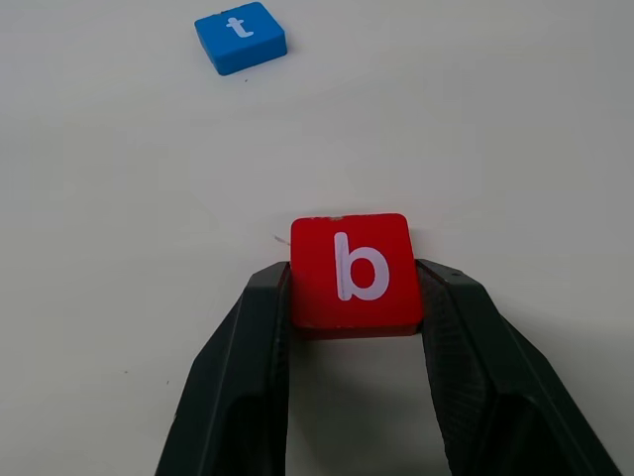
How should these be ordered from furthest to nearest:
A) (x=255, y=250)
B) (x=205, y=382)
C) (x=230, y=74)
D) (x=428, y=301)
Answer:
(x=230, y=74) > (x=255, y=250) > (x=428, y=301) > (x=205, y=382)

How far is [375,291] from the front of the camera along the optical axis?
9.1 cm

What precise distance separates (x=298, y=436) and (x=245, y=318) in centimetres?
3.8

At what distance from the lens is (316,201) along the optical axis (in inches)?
4.77

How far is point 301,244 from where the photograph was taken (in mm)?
98

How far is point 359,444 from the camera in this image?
0.088 meters

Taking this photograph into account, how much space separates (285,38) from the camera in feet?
0.559

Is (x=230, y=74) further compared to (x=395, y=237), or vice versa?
(x=230, y=74)

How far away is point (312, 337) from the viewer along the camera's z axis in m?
0.100

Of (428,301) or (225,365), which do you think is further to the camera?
(428,301)

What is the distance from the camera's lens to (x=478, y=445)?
0.210 ft

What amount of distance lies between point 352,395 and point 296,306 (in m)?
0.027

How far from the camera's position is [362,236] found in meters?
0.097

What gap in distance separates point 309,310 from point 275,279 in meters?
0.012

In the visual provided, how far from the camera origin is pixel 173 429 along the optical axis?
0.057m

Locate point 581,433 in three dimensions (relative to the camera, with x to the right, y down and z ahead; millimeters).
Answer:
(39, 28, 55)

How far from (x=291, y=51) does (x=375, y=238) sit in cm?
10.8

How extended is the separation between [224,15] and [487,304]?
158mm

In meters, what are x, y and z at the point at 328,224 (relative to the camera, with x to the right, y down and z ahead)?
(0.004, -0.003, 0.100)

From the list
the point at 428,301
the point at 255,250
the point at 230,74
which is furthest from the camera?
the point at 230,74

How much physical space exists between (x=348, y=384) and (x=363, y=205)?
5.2 centimetres

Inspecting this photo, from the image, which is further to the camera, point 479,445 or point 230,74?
point 230,74

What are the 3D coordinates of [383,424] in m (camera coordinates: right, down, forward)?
(0.017, 0.044, 0.091)
